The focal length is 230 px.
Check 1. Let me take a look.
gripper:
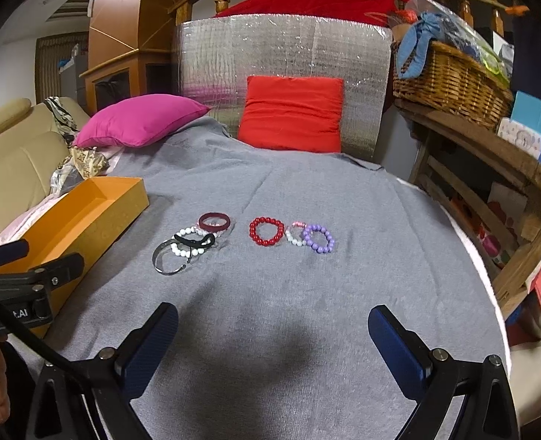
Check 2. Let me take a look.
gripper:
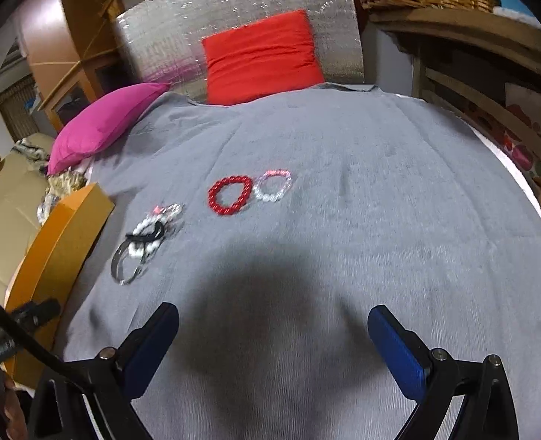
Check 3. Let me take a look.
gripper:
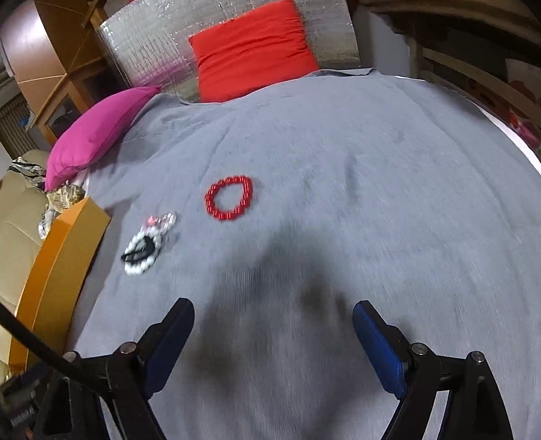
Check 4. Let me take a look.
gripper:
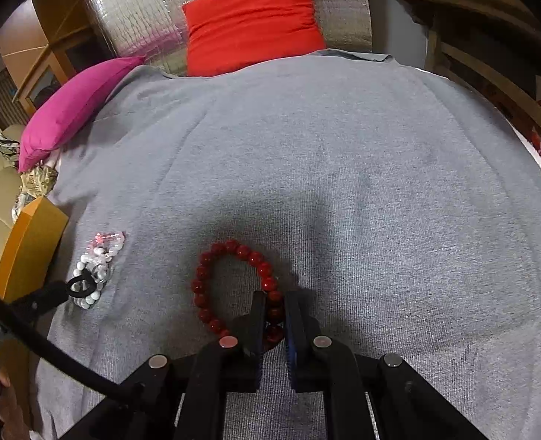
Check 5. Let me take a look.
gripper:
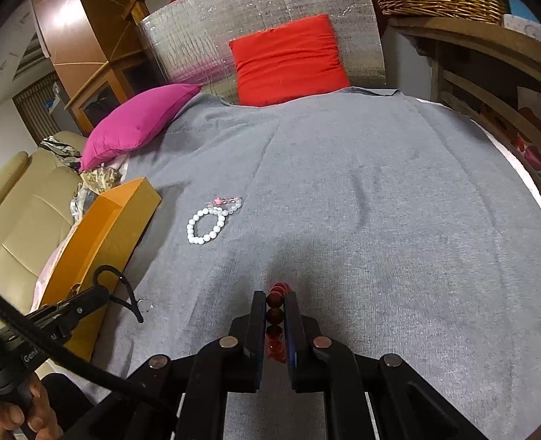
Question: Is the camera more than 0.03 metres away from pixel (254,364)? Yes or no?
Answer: Yes

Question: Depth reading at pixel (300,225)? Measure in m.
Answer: Roughly 0.261 metres.

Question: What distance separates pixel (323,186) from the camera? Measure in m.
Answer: I'd estimate 0.296 metres.

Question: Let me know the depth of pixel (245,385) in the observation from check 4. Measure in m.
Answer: Close to 0.058 metres.

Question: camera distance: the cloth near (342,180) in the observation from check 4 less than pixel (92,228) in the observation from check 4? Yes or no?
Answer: Yes

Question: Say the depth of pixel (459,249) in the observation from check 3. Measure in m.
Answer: The camera is 0.129 metres from pixel (459,249) in the observation from check 3.

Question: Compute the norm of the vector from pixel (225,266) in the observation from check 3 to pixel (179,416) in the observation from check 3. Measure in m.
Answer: Around 0.128 metres.

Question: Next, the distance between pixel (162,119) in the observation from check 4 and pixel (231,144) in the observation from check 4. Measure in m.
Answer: My estimate is 0.216 metres.

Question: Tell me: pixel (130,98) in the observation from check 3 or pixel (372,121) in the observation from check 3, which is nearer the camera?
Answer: Pixel (372,121) in the observation from check 3, it seems.

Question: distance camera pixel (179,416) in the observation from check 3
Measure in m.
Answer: It's roughly 0.108 metres from the lens.

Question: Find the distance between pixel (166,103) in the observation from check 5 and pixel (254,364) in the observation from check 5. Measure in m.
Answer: roughly 0.741 metres

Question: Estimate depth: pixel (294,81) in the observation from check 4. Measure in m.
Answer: Pixel (294,81) in the observation from check 4 sits about 0.301 metres away.

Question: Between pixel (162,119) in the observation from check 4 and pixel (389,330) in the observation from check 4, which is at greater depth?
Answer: Pixel (162,119) in the observation from check 4 is further away.

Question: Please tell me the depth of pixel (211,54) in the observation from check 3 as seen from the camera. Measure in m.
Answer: Roughly 0.639 metres from the viewpoint.

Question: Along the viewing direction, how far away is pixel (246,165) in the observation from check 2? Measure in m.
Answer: The depth is 0.308 metres.

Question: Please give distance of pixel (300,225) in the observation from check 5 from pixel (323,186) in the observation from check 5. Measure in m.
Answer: That's roughly 0.071 metres.

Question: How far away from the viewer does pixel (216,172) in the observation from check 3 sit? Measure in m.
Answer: Depth: 0.287 metres.

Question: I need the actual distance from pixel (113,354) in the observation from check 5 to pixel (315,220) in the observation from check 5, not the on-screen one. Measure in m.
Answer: That's roughly 0.321 metres.

